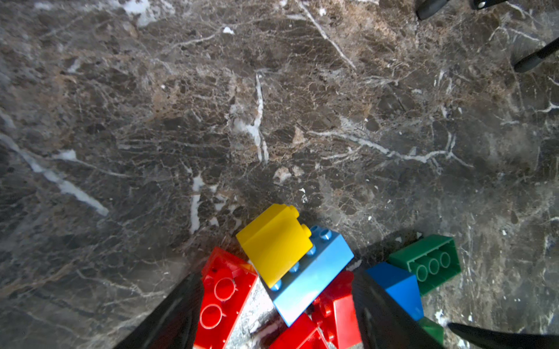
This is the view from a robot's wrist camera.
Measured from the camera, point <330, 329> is 14 cm away.
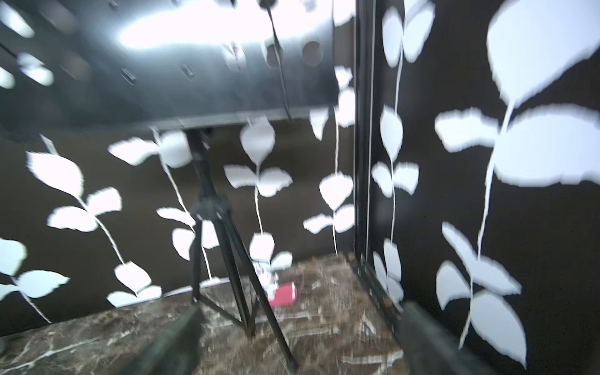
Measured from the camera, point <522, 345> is 26 cm away.
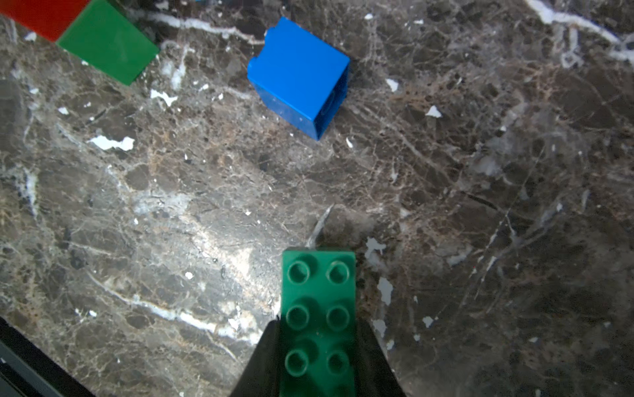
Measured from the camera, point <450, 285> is 13 cm away.
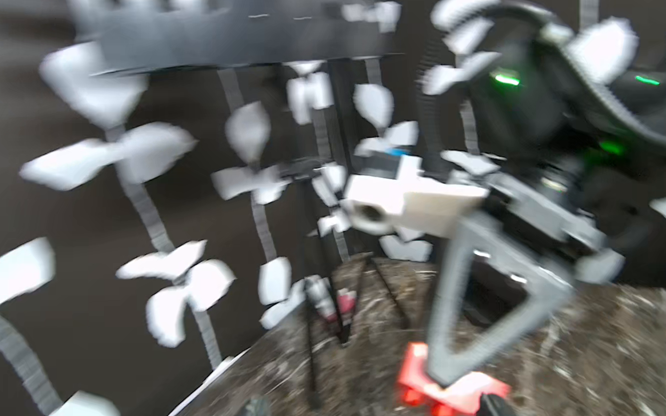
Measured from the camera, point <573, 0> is 52 cm away.
